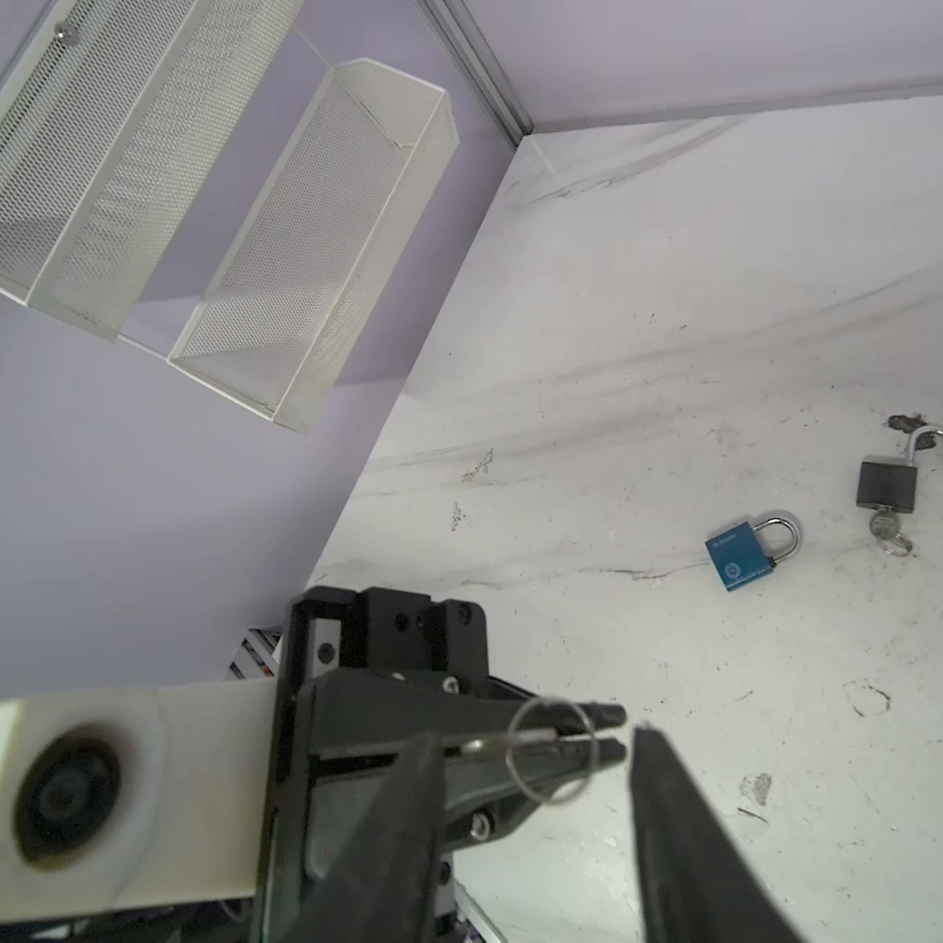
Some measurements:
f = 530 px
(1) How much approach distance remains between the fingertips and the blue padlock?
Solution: 9.8 inches along the approach axis.
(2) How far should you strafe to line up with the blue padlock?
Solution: Best guess: 6.0 inches right.
